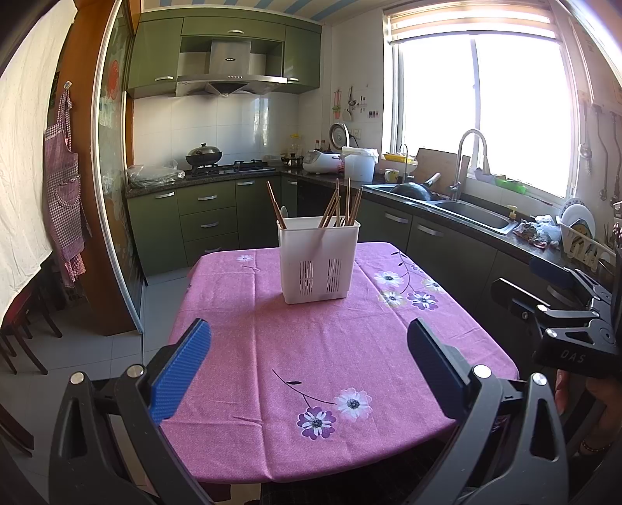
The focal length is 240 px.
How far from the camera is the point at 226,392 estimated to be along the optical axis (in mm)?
278

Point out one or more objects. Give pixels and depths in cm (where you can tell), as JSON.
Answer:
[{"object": "big bright window", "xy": [478, 113]}, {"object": "white box", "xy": [319, 262], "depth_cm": 43.3}, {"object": "silver hood", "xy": [229, 76], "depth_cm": 143.1}, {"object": "pink cloth", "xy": [334, 350], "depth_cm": 36.1}, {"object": "sink", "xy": [472, 218]}]

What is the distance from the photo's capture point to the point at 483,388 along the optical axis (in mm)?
55

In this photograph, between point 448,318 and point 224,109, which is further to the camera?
point 224,109

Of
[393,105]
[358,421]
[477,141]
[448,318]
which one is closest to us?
[358,421]

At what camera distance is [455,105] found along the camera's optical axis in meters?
1.13

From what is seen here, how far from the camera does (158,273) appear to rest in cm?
170.0

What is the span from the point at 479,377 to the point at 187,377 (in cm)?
11.7

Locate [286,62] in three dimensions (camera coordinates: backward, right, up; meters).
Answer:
(-1.637, -0.198, 1.741)

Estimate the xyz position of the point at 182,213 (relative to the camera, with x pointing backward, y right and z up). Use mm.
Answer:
(-1621, -954, 318)

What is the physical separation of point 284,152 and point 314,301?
2.29 m

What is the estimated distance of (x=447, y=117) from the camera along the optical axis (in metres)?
1.22

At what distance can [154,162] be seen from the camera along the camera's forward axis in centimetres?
174.1

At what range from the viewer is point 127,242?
4.401 ft

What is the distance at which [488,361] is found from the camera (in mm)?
303

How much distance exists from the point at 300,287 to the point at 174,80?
1914mm

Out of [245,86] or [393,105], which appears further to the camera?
[245,86]

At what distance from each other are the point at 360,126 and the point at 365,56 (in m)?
0.67
